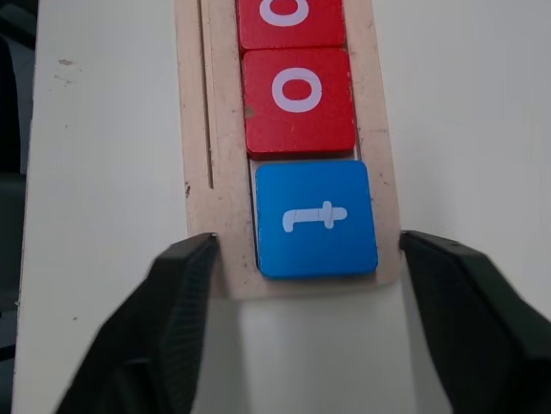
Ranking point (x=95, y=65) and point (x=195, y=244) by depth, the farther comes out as point (x=95, y=65).
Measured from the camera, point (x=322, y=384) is 105 millimeters away.
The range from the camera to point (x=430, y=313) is 88 millimeters.
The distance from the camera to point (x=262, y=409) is 104 millimeters.
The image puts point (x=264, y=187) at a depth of 98 millimeters.
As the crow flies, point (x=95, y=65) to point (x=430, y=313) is 124 millimeters.
